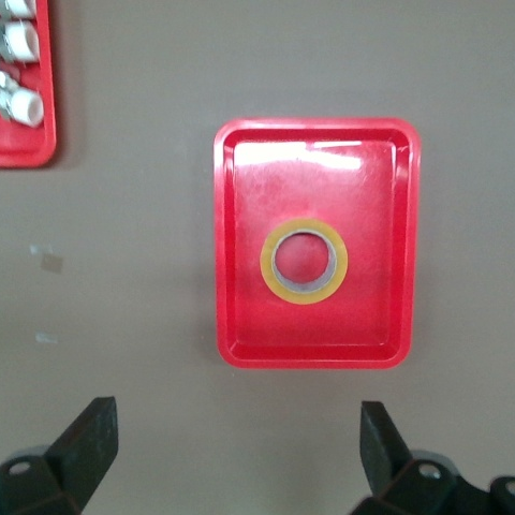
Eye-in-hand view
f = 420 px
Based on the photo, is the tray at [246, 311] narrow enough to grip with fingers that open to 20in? Yep.
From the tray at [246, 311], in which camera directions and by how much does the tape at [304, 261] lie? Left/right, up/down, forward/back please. Right 3.2in / up 2.8in / back 0.4in.
